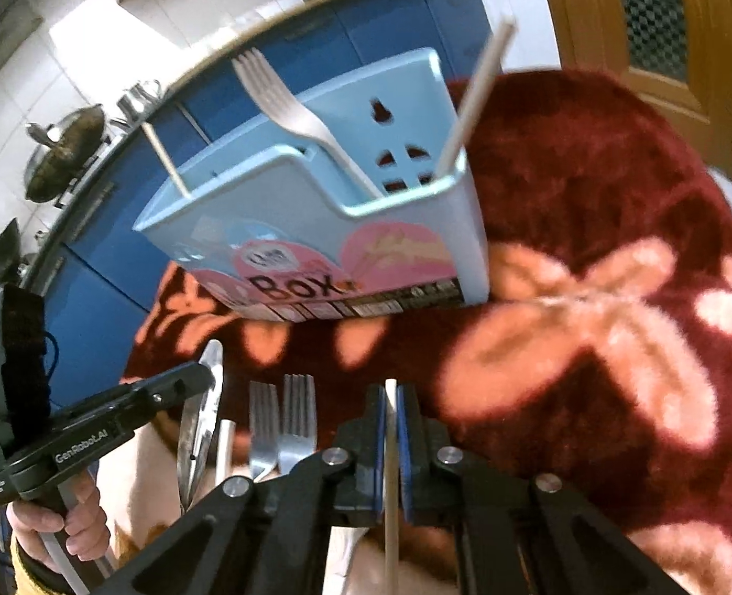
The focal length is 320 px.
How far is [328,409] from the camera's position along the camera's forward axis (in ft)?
0.523

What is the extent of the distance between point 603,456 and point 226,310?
30.1cm

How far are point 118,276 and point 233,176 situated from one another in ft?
2.238

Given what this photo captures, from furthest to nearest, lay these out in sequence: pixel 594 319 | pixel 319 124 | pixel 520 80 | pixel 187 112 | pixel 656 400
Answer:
pixel 187 112 > pixel 520 80 > pixel 319 124 > pixel 594 319 > pixel 656 400

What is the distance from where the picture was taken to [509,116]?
23.8 centimetres

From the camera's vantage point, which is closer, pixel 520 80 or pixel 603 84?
pixel 603 84

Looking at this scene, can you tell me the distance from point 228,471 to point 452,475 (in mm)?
156

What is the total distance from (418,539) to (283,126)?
0.191 m

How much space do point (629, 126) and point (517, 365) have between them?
22.5 centimetres

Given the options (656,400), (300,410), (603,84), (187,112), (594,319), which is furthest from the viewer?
(187,112)

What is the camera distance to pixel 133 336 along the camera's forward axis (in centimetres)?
63.7

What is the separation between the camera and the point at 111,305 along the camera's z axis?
1.873 ft

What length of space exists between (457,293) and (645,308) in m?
0.100

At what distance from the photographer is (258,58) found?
0.111m

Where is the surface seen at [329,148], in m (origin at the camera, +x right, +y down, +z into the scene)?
(-0.019, -0.073, 0.145)

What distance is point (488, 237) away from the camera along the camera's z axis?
0.629ft

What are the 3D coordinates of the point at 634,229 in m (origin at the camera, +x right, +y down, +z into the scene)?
(0.162, -0.044, 0.142)

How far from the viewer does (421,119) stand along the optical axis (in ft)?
0.450

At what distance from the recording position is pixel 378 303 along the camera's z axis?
0.173 metres

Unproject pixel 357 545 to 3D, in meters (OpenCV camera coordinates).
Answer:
(-0.006, 0.110, 0.112)

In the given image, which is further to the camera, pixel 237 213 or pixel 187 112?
pixel 187 112

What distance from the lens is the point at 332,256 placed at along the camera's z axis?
144mm
